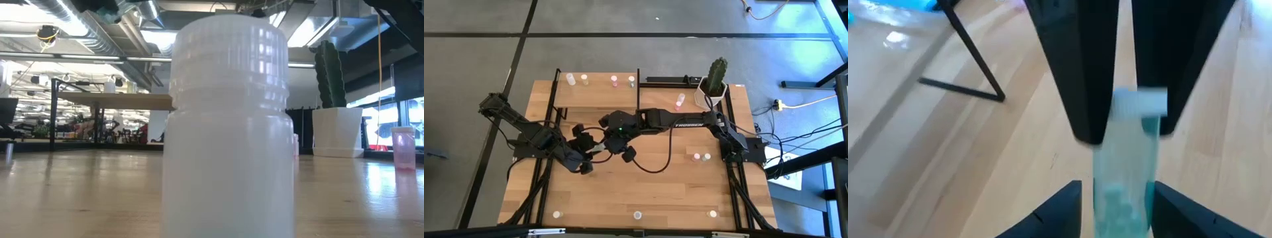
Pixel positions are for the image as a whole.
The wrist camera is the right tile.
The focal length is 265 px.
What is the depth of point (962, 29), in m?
0.290
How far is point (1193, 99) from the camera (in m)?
0.386
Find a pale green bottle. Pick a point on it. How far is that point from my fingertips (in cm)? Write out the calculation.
Where the fingertips would meet: pixel (1116, 195), depth ≈ 11.0 cm
Pale green bottle: pixel (1123, 200), depth ≈ 9.4 cm
Ahead = object depth − fingertip depth = 9.4 − 11.0 = -1.6 cm
Right of the fingertips ≈ 0.1 cm
Down from the fingertips ≈ -0.1 cm
Total distance = √(ahead² + right² + down²) = √((-1.6)² + 0.1² + (-0.1)²) = 1.6 cm
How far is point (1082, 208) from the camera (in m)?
0.327
